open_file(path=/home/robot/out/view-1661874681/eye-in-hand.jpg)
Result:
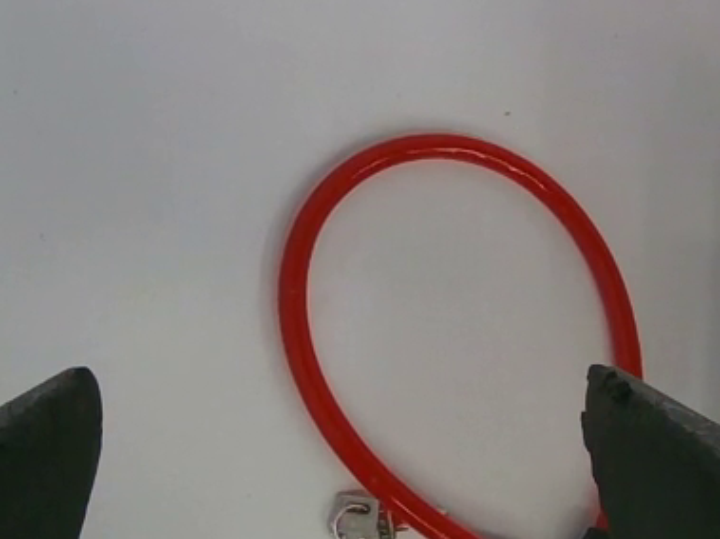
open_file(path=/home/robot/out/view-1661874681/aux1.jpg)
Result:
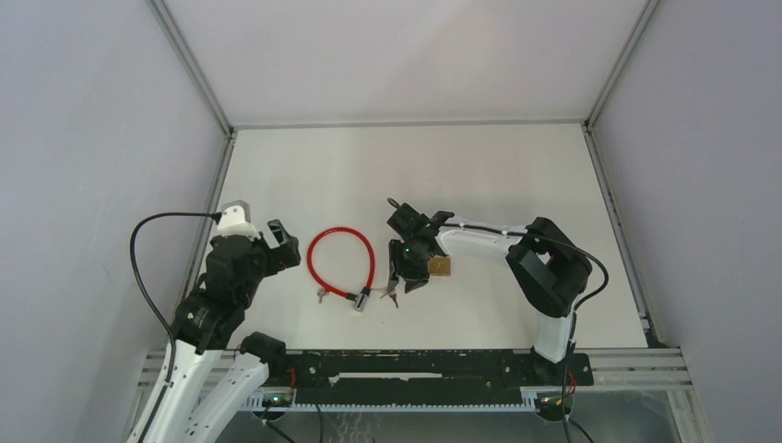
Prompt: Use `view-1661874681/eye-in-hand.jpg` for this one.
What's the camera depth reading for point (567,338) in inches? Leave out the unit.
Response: 15.5

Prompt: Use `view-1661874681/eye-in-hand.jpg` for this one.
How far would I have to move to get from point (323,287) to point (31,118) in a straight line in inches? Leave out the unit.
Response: 5.9

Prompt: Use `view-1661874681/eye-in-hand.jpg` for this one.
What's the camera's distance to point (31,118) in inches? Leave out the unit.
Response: 14.1

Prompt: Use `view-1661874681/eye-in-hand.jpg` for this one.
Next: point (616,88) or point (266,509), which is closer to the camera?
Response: point (266,509)

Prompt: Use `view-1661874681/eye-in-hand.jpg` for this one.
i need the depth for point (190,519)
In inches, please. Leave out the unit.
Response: 13.1

